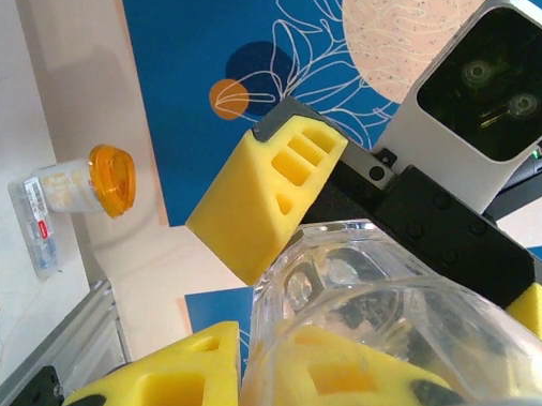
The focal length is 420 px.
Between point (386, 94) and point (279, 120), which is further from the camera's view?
point (386, 94)

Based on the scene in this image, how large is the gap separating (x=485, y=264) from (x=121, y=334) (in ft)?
2.329

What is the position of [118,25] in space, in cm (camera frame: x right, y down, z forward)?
(-23.0, -26.8, 61.4)

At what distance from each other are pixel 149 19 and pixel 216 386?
649mm

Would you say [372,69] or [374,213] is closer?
[374,213]

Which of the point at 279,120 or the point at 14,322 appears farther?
the point at 14,322

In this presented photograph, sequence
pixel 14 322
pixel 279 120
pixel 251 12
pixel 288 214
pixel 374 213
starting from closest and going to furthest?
pixel 288 214, pixel 279 120, pixel 374 213, pixel 14 322, pixel 251 12

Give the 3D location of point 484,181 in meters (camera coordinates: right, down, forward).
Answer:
(0.078, -0.008, 0.157)

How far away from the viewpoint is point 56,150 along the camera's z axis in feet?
2.161

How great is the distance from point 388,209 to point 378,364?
0.327 ft

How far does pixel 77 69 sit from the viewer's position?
24.73 inches

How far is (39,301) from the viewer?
1.693ft

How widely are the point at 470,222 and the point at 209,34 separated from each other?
55.7 cm

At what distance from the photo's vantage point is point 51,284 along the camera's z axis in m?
0.549

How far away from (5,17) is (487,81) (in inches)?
23.34

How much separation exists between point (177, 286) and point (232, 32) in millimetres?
426

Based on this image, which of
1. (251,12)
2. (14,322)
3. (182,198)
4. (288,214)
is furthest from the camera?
(182,198)

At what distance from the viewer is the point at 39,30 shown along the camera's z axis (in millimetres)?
611

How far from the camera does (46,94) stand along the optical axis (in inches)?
25.03

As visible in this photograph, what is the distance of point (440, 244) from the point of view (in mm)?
161

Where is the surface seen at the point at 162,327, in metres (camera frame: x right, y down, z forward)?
(-0.194, 0.221, 0.748)

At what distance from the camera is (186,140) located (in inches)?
25.99

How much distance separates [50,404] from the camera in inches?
19.74
